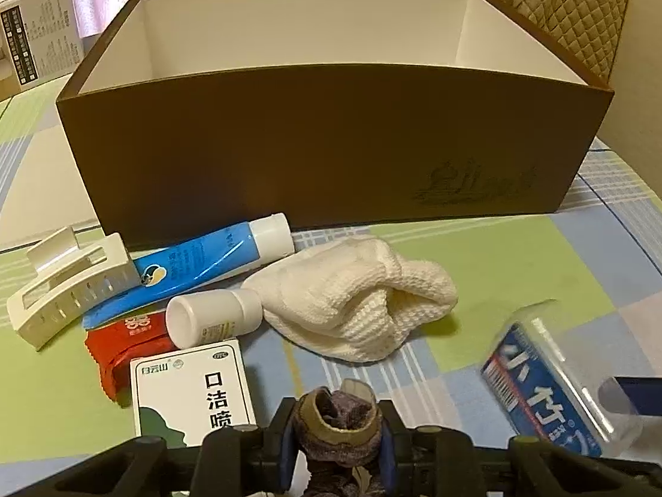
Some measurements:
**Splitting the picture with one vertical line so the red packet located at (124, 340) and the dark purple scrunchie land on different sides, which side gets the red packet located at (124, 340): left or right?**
Left.

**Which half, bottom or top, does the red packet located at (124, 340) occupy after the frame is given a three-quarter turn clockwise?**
Bottom.

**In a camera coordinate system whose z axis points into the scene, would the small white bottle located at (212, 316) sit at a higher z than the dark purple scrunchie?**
Yes.

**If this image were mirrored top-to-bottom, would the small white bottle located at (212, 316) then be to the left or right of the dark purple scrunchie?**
Left.

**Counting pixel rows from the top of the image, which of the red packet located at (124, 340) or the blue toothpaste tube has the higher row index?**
The red packet.

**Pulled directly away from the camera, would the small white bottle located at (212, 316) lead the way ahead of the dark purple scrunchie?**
Yes.

